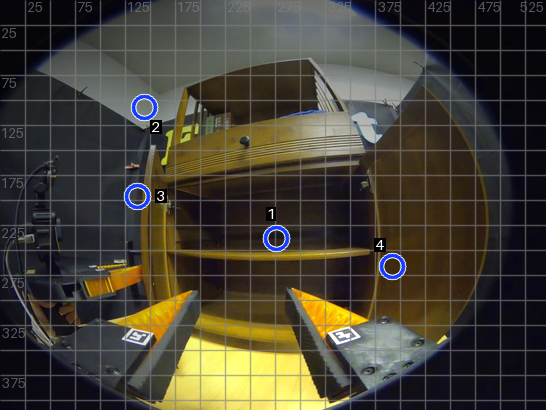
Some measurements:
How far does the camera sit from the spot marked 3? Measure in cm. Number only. 95.3
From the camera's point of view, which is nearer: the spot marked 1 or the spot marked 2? spot marked 1
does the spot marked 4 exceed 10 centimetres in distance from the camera Yes.
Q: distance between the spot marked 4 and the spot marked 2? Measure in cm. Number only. 246.5
